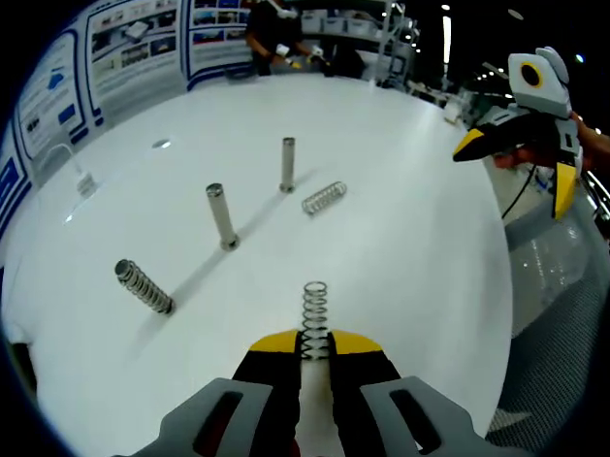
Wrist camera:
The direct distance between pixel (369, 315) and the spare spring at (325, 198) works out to 11.6 centimeters.
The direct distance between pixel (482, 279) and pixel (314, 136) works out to 31.7 centimeters.
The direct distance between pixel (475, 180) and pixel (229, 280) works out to 45.4 centimeters.
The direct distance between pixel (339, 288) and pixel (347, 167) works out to 17.1 centimeters.
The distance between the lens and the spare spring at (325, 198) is 19.8 centimeters.
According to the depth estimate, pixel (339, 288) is 14.5 centimeters from the camera.
